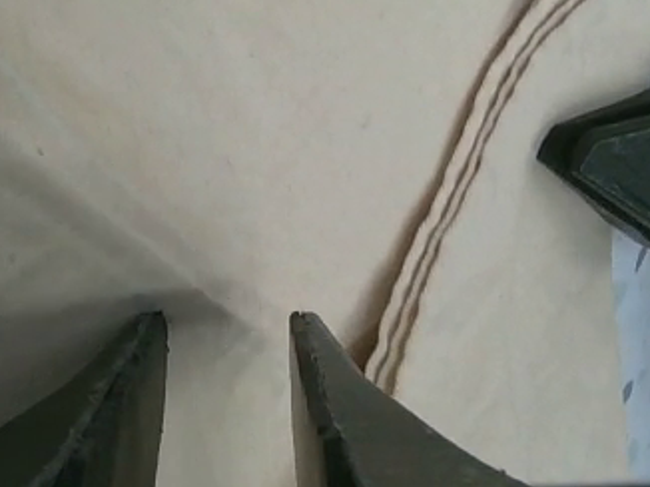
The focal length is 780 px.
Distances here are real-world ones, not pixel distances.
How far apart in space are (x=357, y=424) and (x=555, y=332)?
7.96 inches

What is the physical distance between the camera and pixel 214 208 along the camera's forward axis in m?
0.159

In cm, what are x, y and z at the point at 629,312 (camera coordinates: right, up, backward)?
(13.4, -3.0, -35.4)

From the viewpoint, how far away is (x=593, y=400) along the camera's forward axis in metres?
0.314

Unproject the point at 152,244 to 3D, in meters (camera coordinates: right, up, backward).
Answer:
(-0.034, 0.000, -0.150)

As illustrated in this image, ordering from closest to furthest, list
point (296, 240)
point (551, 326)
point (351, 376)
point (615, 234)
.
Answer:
point (351, 376)
point (296, 240)
point (551, 326)
point (615, 234)

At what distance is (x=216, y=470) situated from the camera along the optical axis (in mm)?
179

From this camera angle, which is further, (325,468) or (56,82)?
(56,82)

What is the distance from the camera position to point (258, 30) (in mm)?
156

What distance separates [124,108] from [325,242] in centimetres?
6.6

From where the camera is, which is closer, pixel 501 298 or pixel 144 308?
pixel 144 308

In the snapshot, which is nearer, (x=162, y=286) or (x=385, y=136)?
(x=162, y=286)

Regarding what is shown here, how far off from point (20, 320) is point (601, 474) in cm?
26.7

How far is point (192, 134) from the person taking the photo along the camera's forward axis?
0.150 metres

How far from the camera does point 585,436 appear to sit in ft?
1.023

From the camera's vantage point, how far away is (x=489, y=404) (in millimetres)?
253

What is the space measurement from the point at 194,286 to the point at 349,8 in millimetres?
71

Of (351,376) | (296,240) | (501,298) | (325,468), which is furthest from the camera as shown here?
(501,298)

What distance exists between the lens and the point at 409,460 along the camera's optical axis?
83 mm

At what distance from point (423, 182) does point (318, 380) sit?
11.2cm

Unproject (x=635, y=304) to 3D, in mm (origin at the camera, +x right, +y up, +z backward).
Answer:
(138, -27, -358)

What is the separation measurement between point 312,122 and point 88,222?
0.058 metres

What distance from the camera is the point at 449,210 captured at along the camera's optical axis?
0.216m
